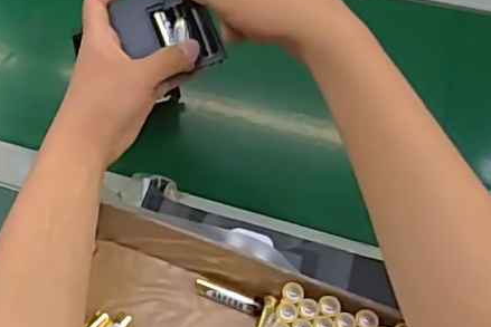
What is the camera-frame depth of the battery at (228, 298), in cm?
46.0
